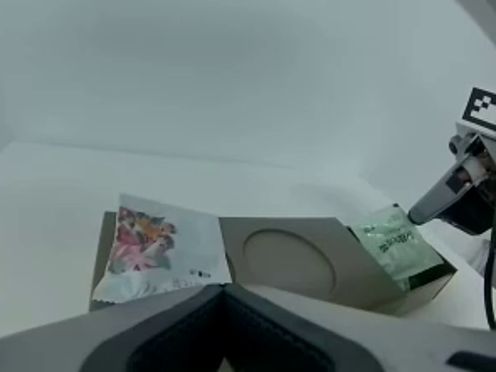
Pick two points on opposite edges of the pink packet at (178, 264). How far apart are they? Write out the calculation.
Physical span ≈ 8.2 cm
Endpoints: (110, 247), (228, 277)
Apparent span = √((228 - 110)² + (277 - 247)²) = 122 px
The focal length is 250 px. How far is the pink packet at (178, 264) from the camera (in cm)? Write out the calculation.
Depth = focal length · physical span / apparent span = 250 · 8.2 / 122 = 16.8 cm
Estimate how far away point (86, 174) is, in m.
0.353
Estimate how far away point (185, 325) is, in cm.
7.6
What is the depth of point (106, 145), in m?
0.444
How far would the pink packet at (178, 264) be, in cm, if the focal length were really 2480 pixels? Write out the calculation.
Depth = focal length · physical span / apparent span = 2480 · 8.2 / 122 = 166.7 cm
